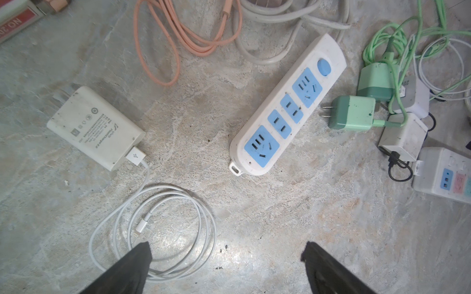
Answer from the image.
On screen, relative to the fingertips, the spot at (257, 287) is lower.
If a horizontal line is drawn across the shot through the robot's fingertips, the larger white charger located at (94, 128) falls above it.
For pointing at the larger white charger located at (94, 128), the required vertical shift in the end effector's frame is up.
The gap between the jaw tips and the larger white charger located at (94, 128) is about 0.149 m.
